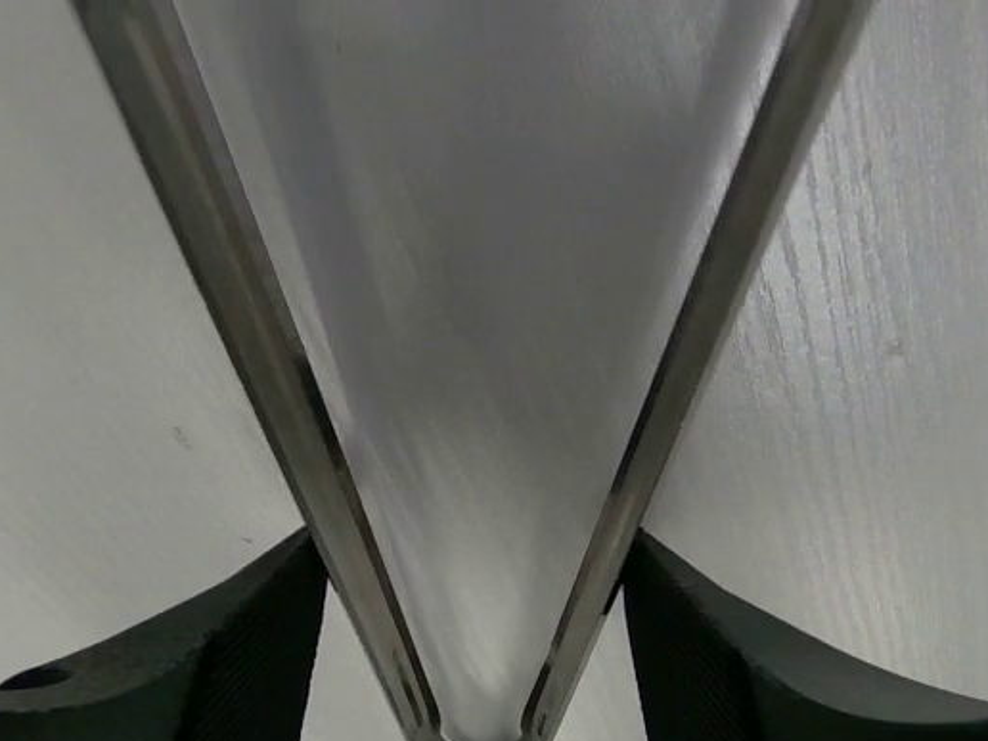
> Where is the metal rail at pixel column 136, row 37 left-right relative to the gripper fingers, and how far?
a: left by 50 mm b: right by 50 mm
a
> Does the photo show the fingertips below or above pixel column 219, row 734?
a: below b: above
b
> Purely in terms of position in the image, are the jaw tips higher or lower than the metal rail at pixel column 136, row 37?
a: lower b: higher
a
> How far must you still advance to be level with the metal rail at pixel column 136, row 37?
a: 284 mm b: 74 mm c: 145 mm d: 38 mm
d
